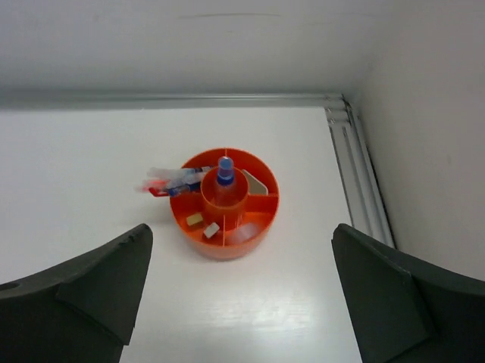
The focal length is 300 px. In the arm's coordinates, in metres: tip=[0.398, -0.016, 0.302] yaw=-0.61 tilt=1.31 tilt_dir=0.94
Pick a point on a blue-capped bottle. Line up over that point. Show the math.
Blue-capped bottle: pixel (226, 197)
Where the gripper would land: (230, 299)
Offset right in the picture ≈ -0.008 m
Offset up in the picture ≈ 0.116 m
Picture right, in the arm's axes = (cos(yaw), sin(yaw)) = (cos(-0.61), sin(-0.61)) = (0.820, -0.573)
Picture up, in the arm's axes = (-sin(yaw), cos(yaw)) = (0.573, 0.820)
Move = offset right · picture right + offset up · picture up = -0.008 · (0.820, -0.573) + 0.116 · (0.573, 0.820) = (0.060, 0.100) m
New position = tip + move = (0.398, -0.016) + (0.060, 0.100) = (0.458, 0.084) m
Length of the move = √(0.060² + 0.100²) = 0.117 m
Lined up before moving (within 0.02 m)? 0.117 ≥ 0.02, so no
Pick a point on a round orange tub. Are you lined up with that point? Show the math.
Round orange tub: pixel (251, 215)
Where the gripper would land: (230, 299)
Offset right in the picture ≈ 0.029 m
Offset up in the picture ≈ 0.104 m
Picture right, in the arm's axes = (cos(yaw), sin(yaw)) = (cos(-0.61), sin(-0.61)) = (0.820, -0.573)
Picture up, in the arm's axes = (-sin(yaw), cos(yaw)) = (0.573, 0.820)
Move = offset right · picture right + offset up · picture up = 0.029 · (0.820, -0.573) + 0.104 · (0.573, 0.820) = (0.083, 0.069) m
New position = tip + move = (0.398, -0.016) + (0.083, 0.069) = (0.481, 0.053) m
Length of the move = √(0.083² + 0.069²) = 0.108 m
Lined up (within 0.02 m)? 0.108 ≥ 0.02, so no
